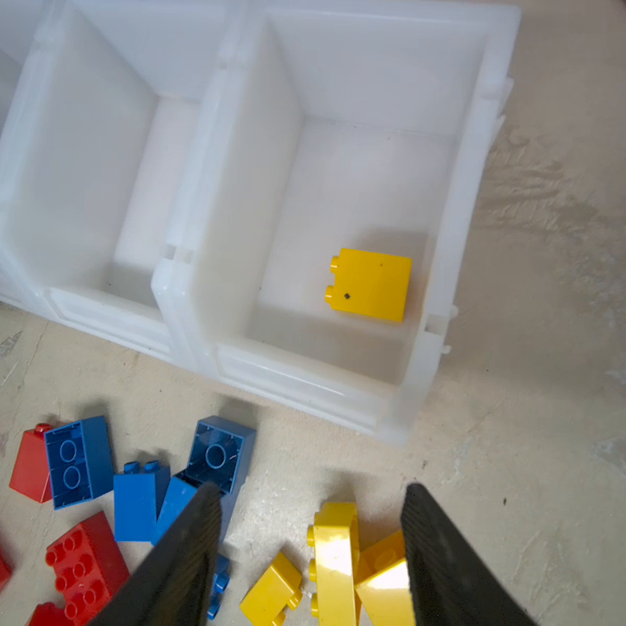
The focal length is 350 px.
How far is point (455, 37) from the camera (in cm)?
14.9
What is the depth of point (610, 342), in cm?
18.8
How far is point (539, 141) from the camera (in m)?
0.207
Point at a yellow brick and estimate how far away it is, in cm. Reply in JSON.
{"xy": [368, 285], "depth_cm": 18.6}
